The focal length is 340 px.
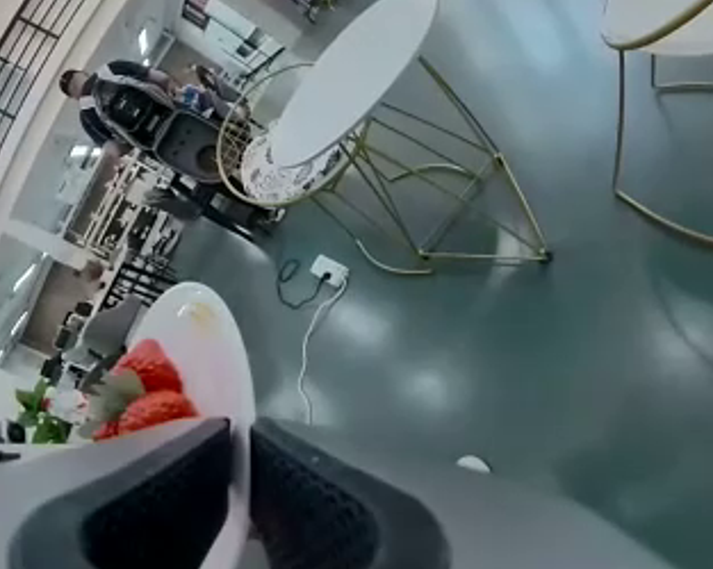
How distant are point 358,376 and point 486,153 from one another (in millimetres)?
886

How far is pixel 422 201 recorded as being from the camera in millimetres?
1327

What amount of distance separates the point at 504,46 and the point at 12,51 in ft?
17.901

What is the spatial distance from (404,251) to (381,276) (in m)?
0.125

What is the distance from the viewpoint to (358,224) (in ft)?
5.101

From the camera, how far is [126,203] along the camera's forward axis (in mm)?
3907

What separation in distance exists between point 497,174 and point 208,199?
193.9 centimetres

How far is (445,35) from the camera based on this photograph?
169.9 cm

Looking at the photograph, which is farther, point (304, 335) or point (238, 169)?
point (304, 335)

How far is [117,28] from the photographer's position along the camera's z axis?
130.70 inches

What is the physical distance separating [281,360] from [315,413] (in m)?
0.365

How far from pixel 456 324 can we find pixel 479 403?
236 mm

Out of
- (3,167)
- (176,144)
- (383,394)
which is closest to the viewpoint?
(383,394)

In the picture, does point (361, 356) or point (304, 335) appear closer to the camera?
point (361, 356)

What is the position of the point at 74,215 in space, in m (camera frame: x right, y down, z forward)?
(-3.966, -0.988, 3.732)

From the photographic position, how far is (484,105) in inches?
50.97

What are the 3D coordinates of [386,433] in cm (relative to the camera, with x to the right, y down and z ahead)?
(10.2, 44.2, 102.4)

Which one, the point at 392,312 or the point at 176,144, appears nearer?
the point at 392,312

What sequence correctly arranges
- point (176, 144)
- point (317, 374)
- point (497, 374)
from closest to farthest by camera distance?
point (497, 374), point (317, 374), point (176, 144)

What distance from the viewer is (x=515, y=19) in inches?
52.50

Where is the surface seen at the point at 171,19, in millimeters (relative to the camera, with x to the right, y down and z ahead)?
(-3140, -5094, 4761)

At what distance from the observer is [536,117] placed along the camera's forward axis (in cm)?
109.9

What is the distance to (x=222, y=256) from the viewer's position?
2.707m
